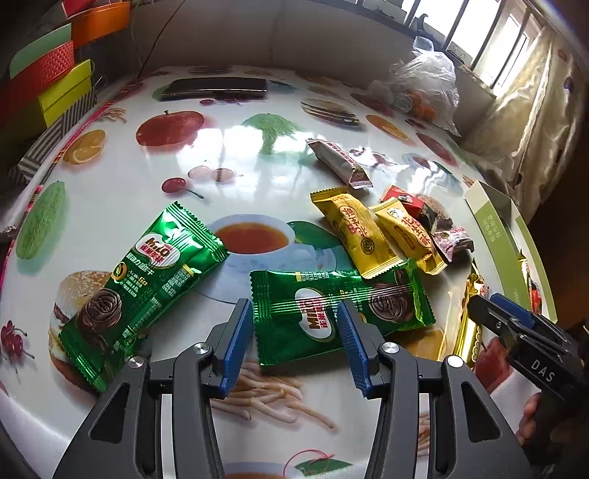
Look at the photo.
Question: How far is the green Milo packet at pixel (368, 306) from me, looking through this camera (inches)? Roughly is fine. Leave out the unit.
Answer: 5

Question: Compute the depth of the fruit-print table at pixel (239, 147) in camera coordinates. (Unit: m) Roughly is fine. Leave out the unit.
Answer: 0.20

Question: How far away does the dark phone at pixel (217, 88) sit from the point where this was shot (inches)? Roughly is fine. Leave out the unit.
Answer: 10

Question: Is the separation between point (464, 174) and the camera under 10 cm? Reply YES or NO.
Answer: NO

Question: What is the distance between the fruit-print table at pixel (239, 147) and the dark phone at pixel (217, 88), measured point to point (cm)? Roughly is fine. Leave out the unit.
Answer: 16

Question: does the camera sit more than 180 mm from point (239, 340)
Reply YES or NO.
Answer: NO

